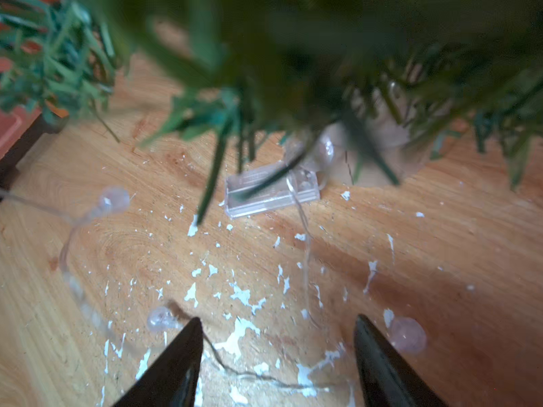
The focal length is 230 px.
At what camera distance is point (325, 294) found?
0.154 m

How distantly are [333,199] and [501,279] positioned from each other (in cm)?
10.6

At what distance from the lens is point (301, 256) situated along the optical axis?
168mm

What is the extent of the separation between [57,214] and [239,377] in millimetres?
286

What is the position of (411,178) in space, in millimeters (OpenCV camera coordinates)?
(101, -17, 161)

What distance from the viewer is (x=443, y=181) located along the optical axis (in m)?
0.153

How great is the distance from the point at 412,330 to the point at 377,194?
82 millimetres

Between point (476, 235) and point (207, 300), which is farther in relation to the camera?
point (207, 300)

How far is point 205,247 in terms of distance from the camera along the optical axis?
7.85 inches

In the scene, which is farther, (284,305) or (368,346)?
(284,305)

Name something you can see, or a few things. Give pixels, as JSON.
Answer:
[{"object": "clear battery box", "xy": [271, 192]}]

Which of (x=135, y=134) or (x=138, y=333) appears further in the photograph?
(x=135, y=134)

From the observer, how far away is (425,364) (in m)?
0.125

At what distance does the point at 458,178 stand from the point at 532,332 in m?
0.087

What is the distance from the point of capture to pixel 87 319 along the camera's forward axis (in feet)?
0.709

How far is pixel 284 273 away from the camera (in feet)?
0.553

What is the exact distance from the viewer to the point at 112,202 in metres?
0.259

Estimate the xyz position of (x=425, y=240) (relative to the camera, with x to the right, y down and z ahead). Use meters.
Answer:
(0.101, 0.022, 0.145)
